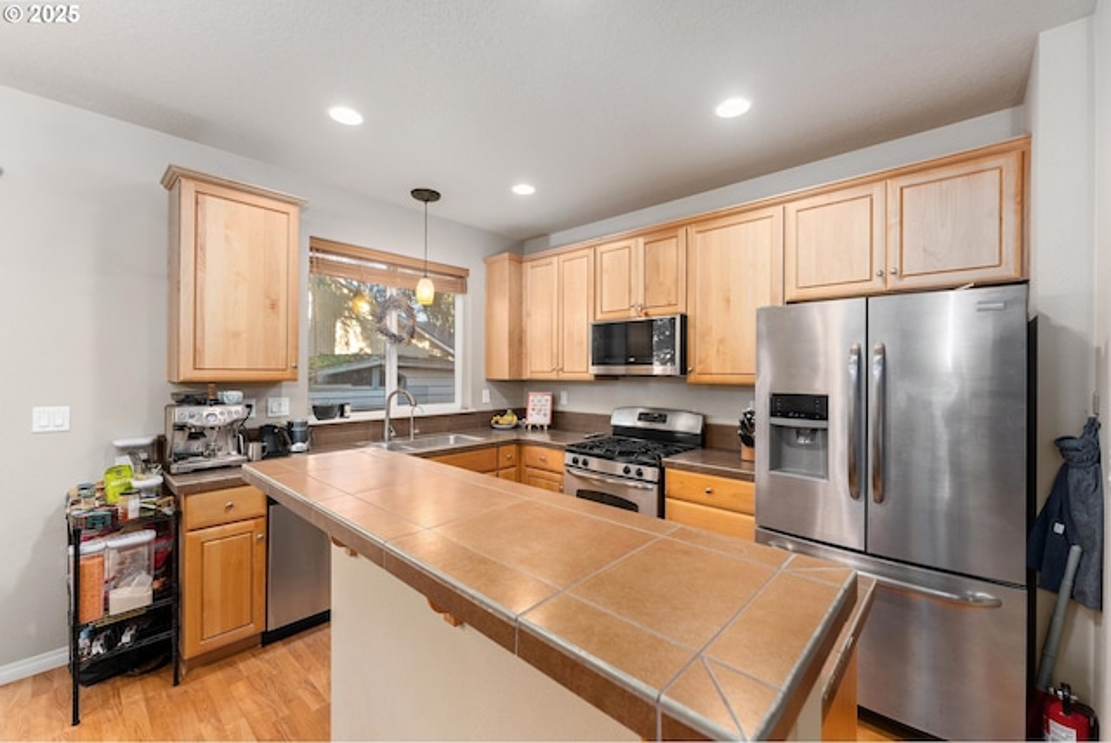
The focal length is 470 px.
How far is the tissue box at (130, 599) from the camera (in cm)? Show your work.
Edge pixels: (107, 603), (152, 594)
Physical size ≈ 20.4 cm
Apparent size = √((152 − 107)² + (603 − 594)²) = 46 px
Depth = focal length × physical size ÷ apparent size = 470 × 20.4 ÷ 46 = 208.4 cm
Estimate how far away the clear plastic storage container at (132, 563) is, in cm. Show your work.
Edge pixels: (154, 530), (106, 590)
Physical size ≈ 34.2 cm
Apparent size = √((154 − 106)² + (590 − 530)²) = 77 px
Depth = focal length × physical size ÷ apparent size = 470 × 34.2 ÷ 77 = 208.8 cm
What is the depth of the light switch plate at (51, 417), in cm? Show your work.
Edge pixels: (31, 419), (70, 419)
Physical size ≈ 18.4 cm
Apparent size = 70 − 31 = 39 px
Depth = focal length × physical size ÷ apparent size = 470 × 18.4 ÷ 39 = 221.7 cm
